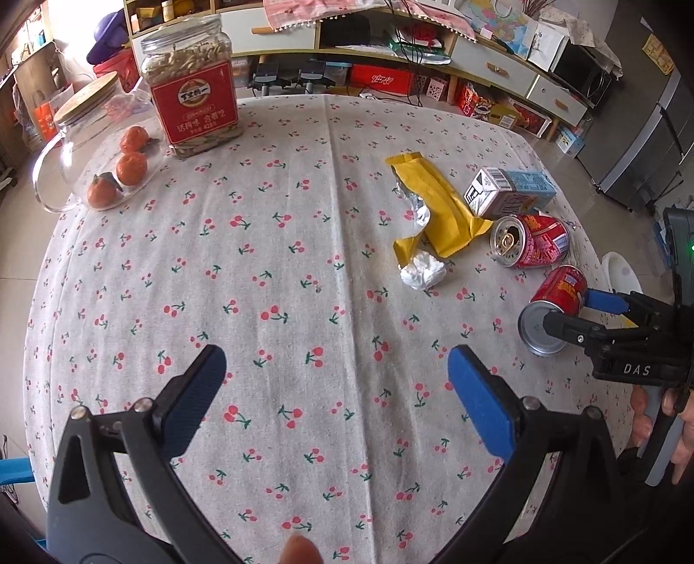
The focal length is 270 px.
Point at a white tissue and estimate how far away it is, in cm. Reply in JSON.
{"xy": [425, 271], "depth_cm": 18.6}
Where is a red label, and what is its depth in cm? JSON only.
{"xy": [196, 104], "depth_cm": 19.8}
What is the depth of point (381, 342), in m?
0.18
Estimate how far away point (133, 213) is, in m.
0.21
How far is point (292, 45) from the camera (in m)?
0.73
